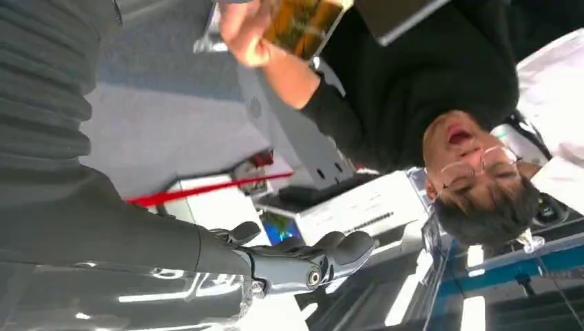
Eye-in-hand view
What depth does the camera see the point at [338, 162] at? No need to be exact.
Answer: 1.2 m
Depth reading at the point at [180, 14]? No need to be exact.
Answer: 1.4 m
What's the spatial distance between the point at [338, 162] and the point at [180, 14]? No need to be exact.
Answer: 1.0 m
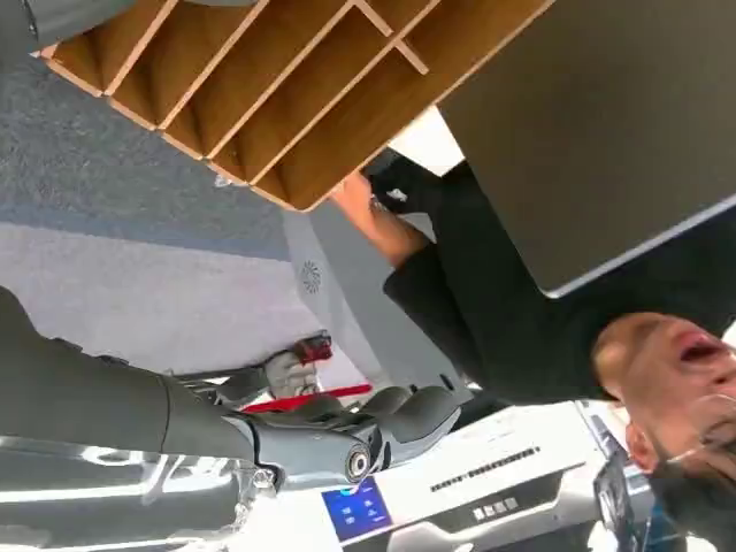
What depth does the camera see the point at [642, 188] at? No need to be exact.
Answer: 0.2 m
Depth reading at the point at [332, 58]? No need to be exact.
Answer: 0.2 m
What's the spatial distance between the point at [403, 66] and the point at [642, 188]? No need to be exact.
Answer: 0.1 m
